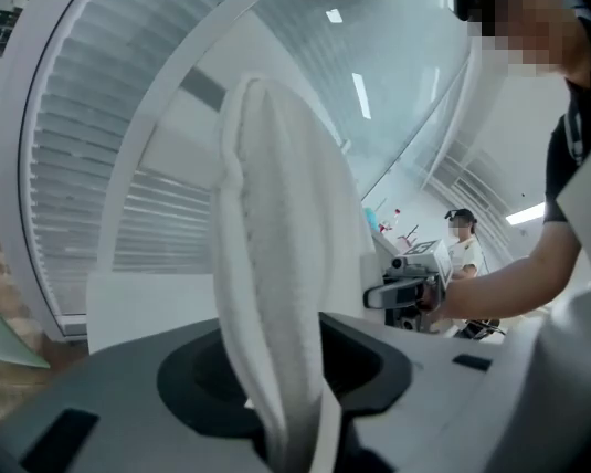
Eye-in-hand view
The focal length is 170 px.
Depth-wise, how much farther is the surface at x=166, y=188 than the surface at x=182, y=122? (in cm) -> about 5.6 centimetres
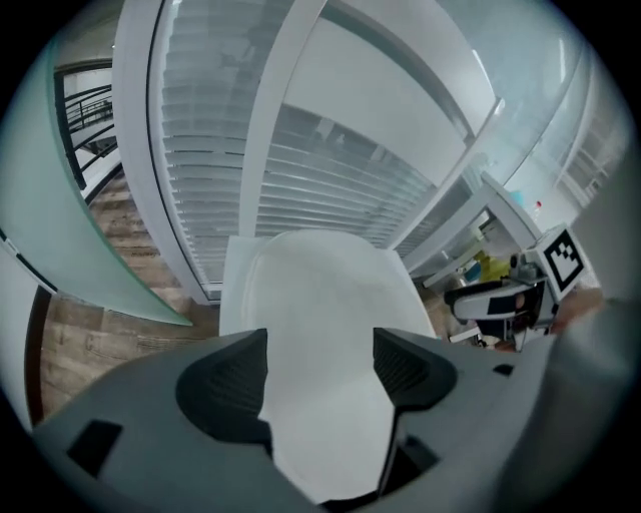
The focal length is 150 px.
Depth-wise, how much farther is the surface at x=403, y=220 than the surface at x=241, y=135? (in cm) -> about 19.6 centimetres
